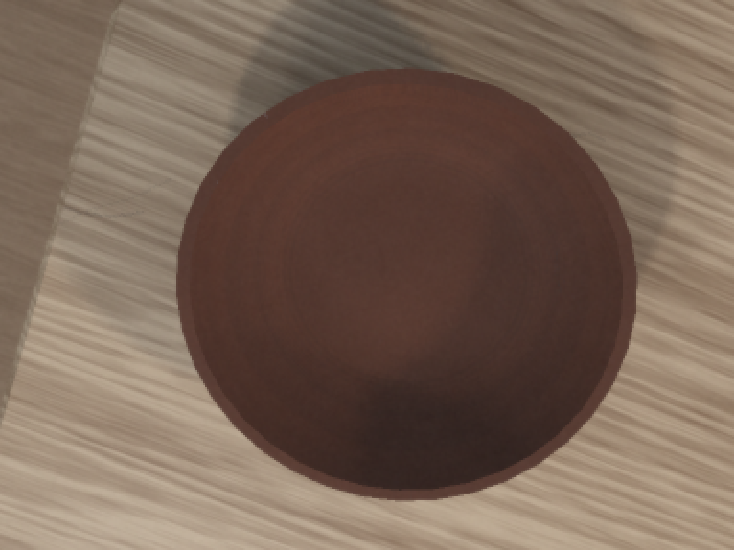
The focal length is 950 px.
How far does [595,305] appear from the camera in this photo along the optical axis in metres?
0.210

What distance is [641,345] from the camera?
0.750 ft

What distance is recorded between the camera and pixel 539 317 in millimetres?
222

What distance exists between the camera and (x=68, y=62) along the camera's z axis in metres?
1.058

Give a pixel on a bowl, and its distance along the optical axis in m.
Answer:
[407, 284], 0.224 m

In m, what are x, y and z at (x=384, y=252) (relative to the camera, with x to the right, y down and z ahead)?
(0.004, -0.005, 0.222)

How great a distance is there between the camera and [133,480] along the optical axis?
253 millimetres

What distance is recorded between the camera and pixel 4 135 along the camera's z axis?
1.092 meters

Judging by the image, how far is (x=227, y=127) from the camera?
8.63 inches

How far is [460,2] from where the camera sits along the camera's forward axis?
0.206 m

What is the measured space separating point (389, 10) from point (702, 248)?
0.090 metres

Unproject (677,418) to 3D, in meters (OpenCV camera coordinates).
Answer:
(0.078, 0.036, 0.234)
